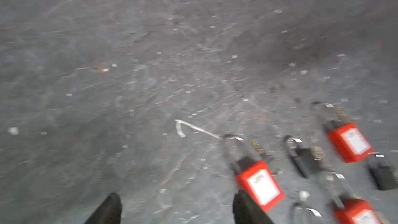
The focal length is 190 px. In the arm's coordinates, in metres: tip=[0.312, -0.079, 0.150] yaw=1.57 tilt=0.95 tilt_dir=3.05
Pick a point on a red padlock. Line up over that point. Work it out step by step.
Red padlock: pixel (260, 186)
Where the gripper would land: (159, 204)
Gap right in the image ≈ 0.121 m
Gap up in the image ≈ 0.017 m
Image right, in the arm's axes = (cos(yaw), sin(yaw)) = (cos(1.57), sin(1.57)) = (0.001, 1.000)
Image up, in the arm's axes = (-sin(yaw), cos(yaw)) = (-1.000, 0.001)
Move = gap right × image right + gap up × image up = 0.121 × (0.001, 1.000) + 0.017 × (-1.000, 0.001) = (-0.017, 0.121) m
Target = tip + move = (0.312, -0.079) + (-0.017, 0.121) = (0.295, 0.042) m
Length of the move = √((-0.017)² + 0.121²) = 0.122 m
Lined up already (within 0.02 m)? 0.122 ≥ 0.02, so no
